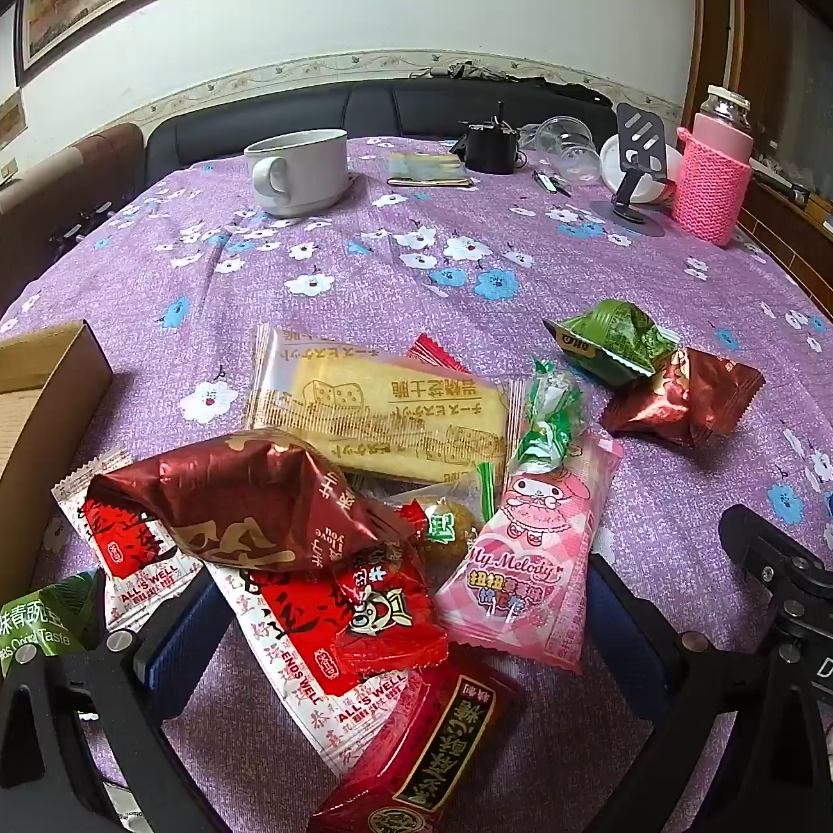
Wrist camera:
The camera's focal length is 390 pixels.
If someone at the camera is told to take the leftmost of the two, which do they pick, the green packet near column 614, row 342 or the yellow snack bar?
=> the yellow snack bar
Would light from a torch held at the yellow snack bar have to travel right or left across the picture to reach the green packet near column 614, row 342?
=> right
